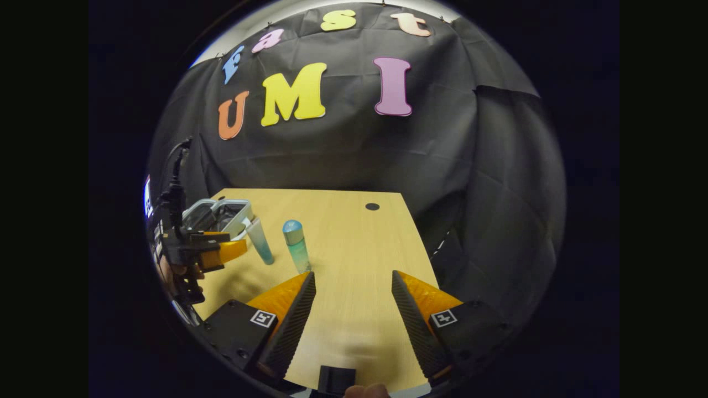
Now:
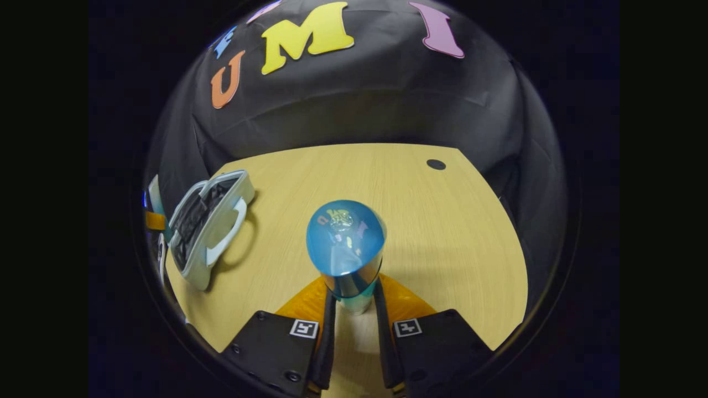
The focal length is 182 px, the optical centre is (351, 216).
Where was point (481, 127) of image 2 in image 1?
[424, 173]
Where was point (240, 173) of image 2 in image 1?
[245, 202]
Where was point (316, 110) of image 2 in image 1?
[297, 162]
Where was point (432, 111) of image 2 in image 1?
[382, 164]
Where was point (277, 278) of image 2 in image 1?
[260, 267]
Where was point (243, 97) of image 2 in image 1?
[245, 138]
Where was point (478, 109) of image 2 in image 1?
[422, 159]
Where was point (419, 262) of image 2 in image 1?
[336, 264]
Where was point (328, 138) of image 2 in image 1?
[305, 183]
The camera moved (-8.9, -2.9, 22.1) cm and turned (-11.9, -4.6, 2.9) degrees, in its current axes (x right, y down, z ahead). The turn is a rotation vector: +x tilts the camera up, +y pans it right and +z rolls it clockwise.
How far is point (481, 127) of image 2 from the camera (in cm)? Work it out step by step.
Match in image 1: (424, 173)
Lens distortion: too large to triangulate
Depth ≈ 45.8 cm
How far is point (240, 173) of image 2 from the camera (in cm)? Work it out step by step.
Match in image 1: (245, 202)
Lens distortion: too large to triangulate
Depth ≈ 35.0 cm
